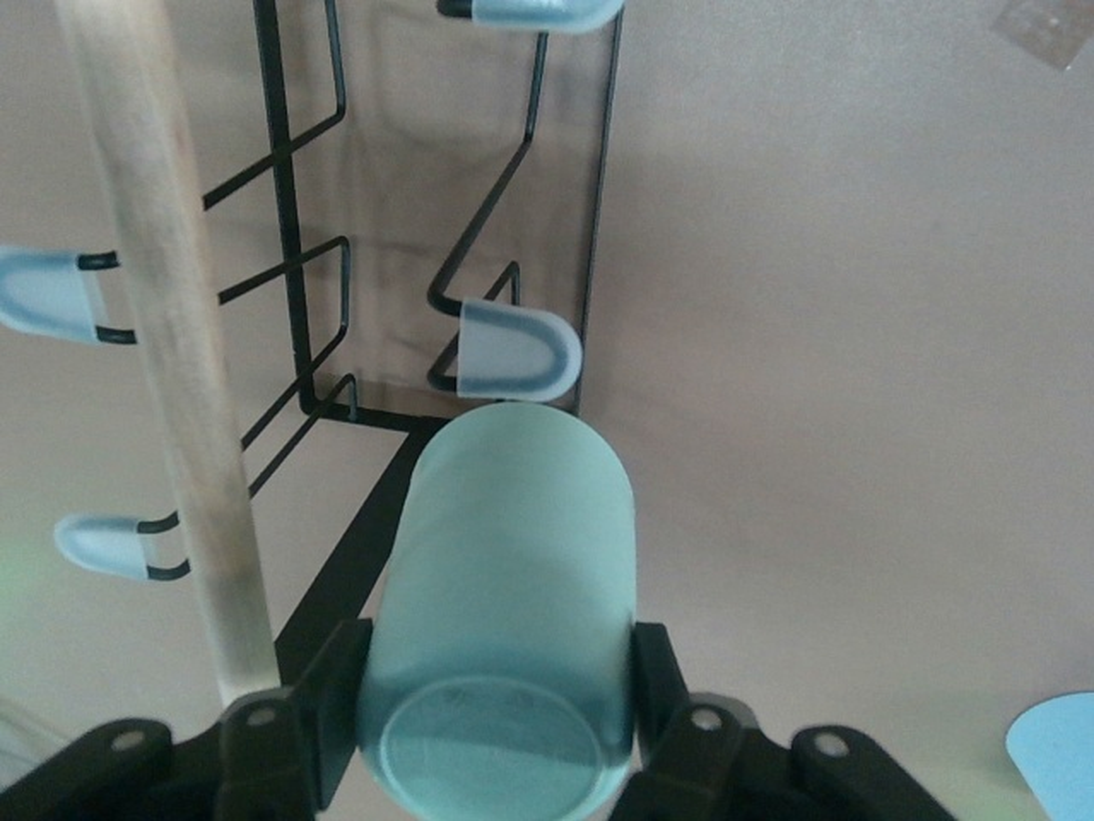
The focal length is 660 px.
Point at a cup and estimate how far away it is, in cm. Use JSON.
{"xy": [496, 696], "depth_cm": 12.1}
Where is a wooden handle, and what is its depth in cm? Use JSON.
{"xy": [120, 38], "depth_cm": 8.9}
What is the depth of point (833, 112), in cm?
23.5
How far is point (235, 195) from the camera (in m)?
0.280
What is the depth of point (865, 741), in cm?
10.6
